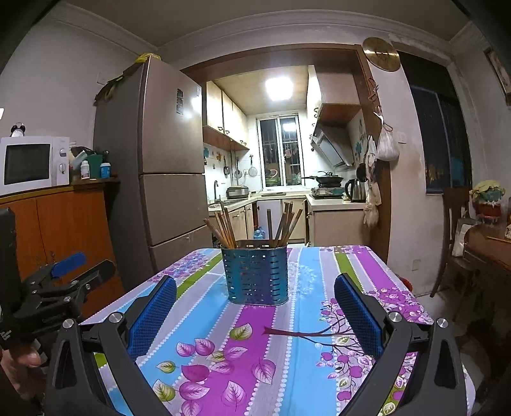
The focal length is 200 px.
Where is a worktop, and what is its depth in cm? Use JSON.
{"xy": [287, 368], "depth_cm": 23.2}
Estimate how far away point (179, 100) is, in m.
0.980
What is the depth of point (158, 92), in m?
0.811
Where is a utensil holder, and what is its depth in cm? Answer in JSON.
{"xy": [255, 277], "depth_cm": 41.7}
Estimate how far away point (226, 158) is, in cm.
332.3
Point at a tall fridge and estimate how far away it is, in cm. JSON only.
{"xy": [166, 154], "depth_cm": 93.4}
